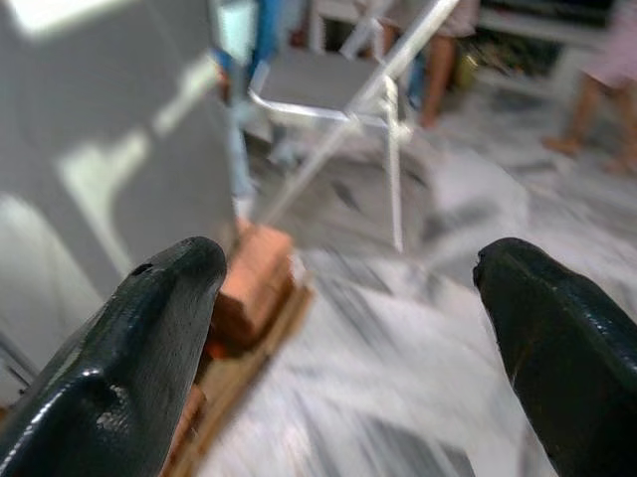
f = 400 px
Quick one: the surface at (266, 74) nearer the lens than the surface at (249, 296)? nope
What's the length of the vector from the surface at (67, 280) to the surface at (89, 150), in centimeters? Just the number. 13.8
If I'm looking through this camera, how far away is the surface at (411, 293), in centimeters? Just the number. 106.7
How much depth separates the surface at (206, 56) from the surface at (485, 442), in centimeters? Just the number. 23.3
